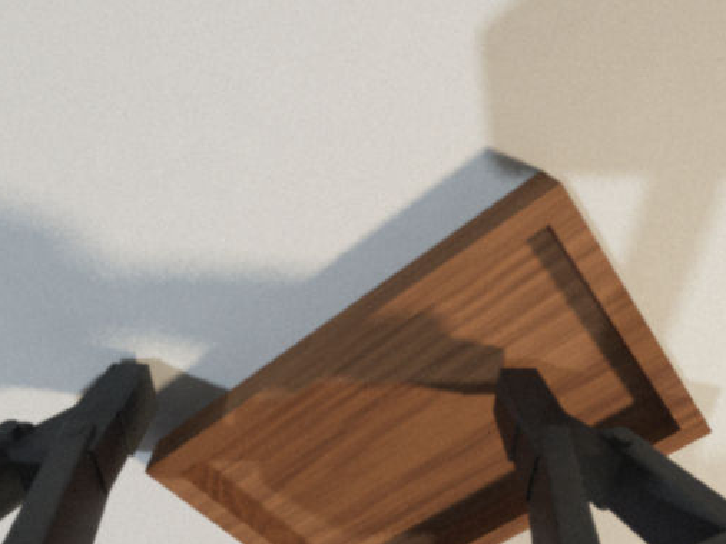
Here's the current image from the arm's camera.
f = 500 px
From this vantage point, how far off is the tray near (430, 392), in cm? Format: JSON -> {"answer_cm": 14.9}
From this vantage point, how far off is point (312, 199), in cm? Format: JSON -> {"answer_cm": 12.5}
From this vantage point, how far off is point (252, 130), in cm? Format: JSON -> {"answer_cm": 11.7}
From this vantage point, how far off is point (103, 139), in cm? Format: JSON -> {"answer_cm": 11.7}
From this vantage point, how far off is point (68, 169), in cm? Format: JSON -> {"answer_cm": 11.9}
